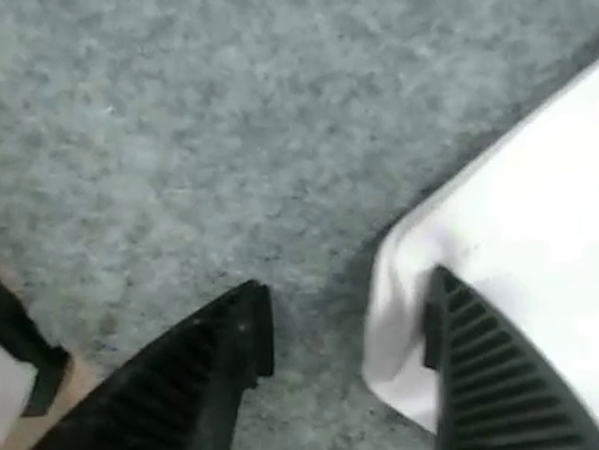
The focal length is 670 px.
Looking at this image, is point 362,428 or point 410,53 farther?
point 362,428

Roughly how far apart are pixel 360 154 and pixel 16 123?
5.5 cm

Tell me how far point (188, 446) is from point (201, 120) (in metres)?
0.049

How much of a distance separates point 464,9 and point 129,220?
0.209 feet

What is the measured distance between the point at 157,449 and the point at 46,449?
0.57 inches

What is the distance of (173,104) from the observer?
105 mm

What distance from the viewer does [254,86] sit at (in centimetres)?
10.3

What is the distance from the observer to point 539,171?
0.349 ft

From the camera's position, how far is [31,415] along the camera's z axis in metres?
0.135

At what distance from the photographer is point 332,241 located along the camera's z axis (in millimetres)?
116

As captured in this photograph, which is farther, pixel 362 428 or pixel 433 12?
pixel 362 428

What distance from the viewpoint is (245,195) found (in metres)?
0.112

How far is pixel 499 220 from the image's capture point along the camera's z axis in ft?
0.362

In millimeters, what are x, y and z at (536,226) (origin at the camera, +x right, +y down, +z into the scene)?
(39, 0, 111)

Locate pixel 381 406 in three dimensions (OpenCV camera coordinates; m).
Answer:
(0.016, 0.036, 0.135)

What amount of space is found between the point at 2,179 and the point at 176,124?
0.103 feet

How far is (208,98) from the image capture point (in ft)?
0.342

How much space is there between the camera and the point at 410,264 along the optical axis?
114 millimetres

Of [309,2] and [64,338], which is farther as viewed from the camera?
[64,338]

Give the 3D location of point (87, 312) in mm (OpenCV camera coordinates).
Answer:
(-39, 16, 124)
